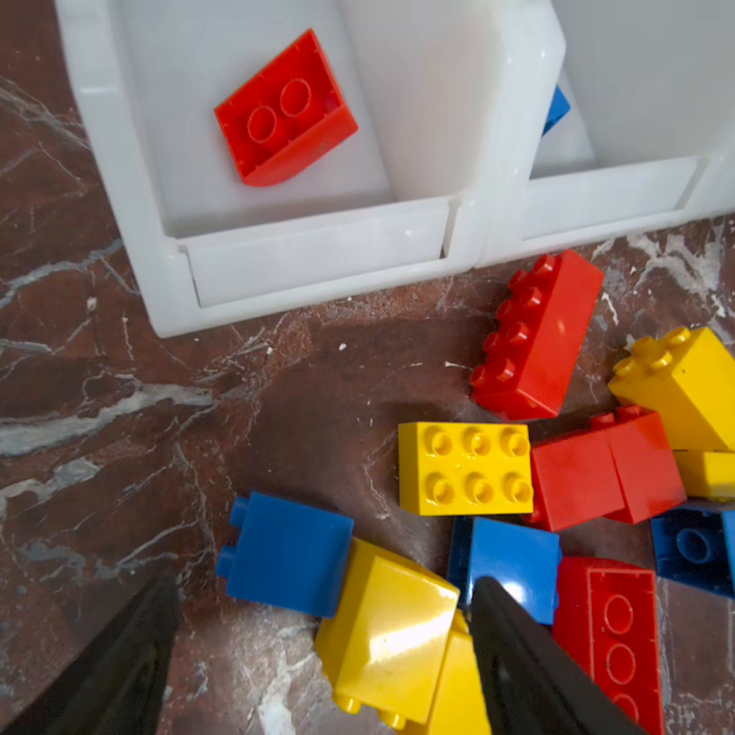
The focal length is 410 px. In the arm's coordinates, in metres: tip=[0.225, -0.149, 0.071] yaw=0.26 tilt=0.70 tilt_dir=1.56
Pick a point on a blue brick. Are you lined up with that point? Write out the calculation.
Blue brick: at (282, 568)
Where the gripper would land if lowered vertically: (285, 554)
Offset right in the picture ≈ -0.001 m
Offset up in the picture ≈ -0.005 m
Picture right, in the arm's axes = (cos(yaw), sin(yaw)) = (cos(0.26), sin(0.26)) = (0.966, 0.257)
Picture up, in the arm's axes = (-sin(yaw), cos(yaw)) = (-0.257, 0.966)
Move = offset right · picture right + offset up · picture up = -0.001 · (0.966, 0.257) + (-0.005) · (-0.257, 0.966) = (0.000, -0.005) m
Goal = tip + move = (0.225, -0.149) + (0.000, -0.005) = (0.225, -0.154) m
Length of the move = √(0.000² + (-0.005)²) = 0.005 m
Lined up (within 0.02 m)? 0.005 < 0.02, so yes
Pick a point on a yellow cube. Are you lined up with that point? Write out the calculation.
Yellow cube: at (383, 641)
Where the gripper would land if lowered vertically: (285, 554)
Offset right in the picture ≈ 0.029 m
Offset up in the picture ≈ -0.023 m
Picture right, in the arm's axes = (cos(yaw), sin(yaw)) = (cos(0.26), sin(0.26)) = (0.966, 0.257)
Picture up, in the arm's axes = (-sin(yaw), cos(yaw)) = (-0.257, 0.966)
Move = offset right · picture right + offset up · picture up = 0.029 · (0.966, 0.257) + (-0.023) · (-0.257, 0.966) = (0.034, -0.015) m
Goal = tip + move = (0.225, -0.149) + (0.034, -0.015) = (0.259, -0.164) m
Length of the move = √(0.034² + (-0.015)²) = 0.037 m
Lined up (within 0.02 m)? 0.037 ≥ 0.02, so no
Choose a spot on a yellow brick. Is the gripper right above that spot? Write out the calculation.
Yellow brick: at (682, 376)
Where the gripper would land if lowered vertically: (285, 554)
Offset right in the picture ≈ 0.163 m
Offset up in the picture ≈ 0.061 m
Picture right, in the arm's axes = (cos(yaw), sin(yaw)) = (cos(0.26), sin(0.26)) = (0.966, 0.257)
Picture up, in the arm's axes = (-sin(yaw), cos(yaw)) = (-0.257, 0.966)
Move = offset right · picture right + offset up · picture up = 0.163 · (0.966, 0.257) + 0.061 · (-0.257, 0.966) = (0.142, 0.101) m
Goal = tip + move = (0.225, -0.149) + (0.142, 0.101) = (0.367, -0.048) m
Length of the move = √(0.142² + 0.101²) = 0.174 m
Lined up (within 0.02 m)? 0.174 ≥ 0.02, so no
